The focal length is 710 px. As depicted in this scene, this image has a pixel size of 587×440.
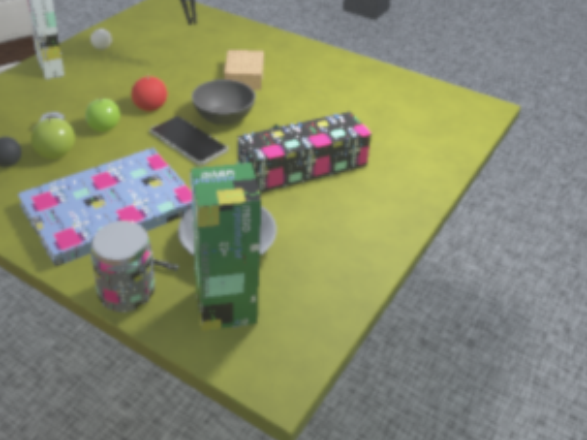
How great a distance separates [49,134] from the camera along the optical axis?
1150 millimetres

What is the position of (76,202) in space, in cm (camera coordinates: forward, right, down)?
(108.1, -33.3, -2.7)

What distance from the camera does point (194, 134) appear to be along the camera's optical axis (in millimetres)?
1255

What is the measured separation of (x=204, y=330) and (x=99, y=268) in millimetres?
157

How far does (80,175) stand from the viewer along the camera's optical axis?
113.0 centimetres

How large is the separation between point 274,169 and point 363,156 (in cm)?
16.6

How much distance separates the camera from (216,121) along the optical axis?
1261 mm

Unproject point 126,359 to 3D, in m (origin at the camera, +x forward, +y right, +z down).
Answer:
(1.807, -0.417, 0.345)

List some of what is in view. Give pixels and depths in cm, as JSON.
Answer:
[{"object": "book", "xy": [105, 200], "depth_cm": 108.8}, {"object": "box", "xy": [227, 245], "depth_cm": 85.0}, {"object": "phone", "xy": [188, 140], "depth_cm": 124.1}]

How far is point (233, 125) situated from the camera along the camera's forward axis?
51.13 inches

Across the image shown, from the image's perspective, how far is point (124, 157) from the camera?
117.0cm

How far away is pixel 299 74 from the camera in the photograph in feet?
4.749

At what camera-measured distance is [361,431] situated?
5.588 feet

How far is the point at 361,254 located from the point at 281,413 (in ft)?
0.953

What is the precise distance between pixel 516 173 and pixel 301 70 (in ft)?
4.134
